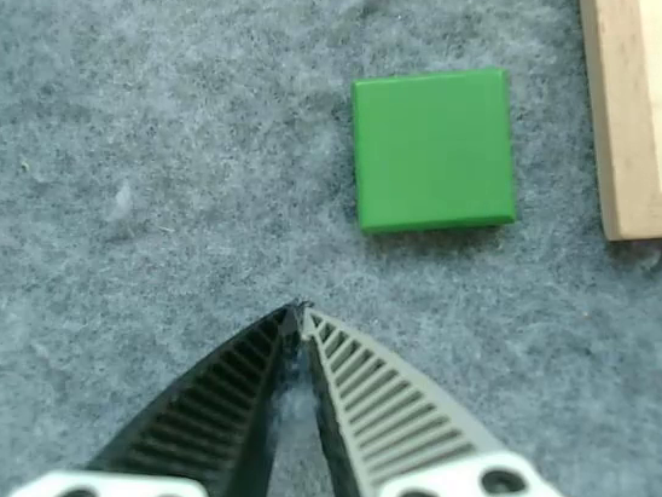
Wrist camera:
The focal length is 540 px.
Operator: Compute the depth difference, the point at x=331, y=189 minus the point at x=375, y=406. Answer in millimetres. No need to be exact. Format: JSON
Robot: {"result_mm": 41}
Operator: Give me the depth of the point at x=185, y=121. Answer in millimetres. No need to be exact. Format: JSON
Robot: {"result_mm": 138}
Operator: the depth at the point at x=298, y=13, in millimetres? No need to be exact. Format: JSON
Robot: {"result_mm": 135}
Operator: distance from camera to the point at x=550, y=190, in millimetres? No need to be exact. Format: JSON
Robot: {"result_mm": 127}
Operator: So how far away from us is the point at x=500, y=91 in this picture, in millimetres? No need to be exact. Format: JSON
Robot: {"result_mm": 121}
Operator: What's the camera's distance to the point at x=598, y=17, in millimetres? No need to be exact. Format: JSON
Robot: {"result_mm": 120}
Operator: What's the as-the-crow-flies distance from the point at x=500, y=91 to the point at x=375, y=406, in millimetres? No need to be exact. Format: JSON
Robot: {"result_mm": 74}
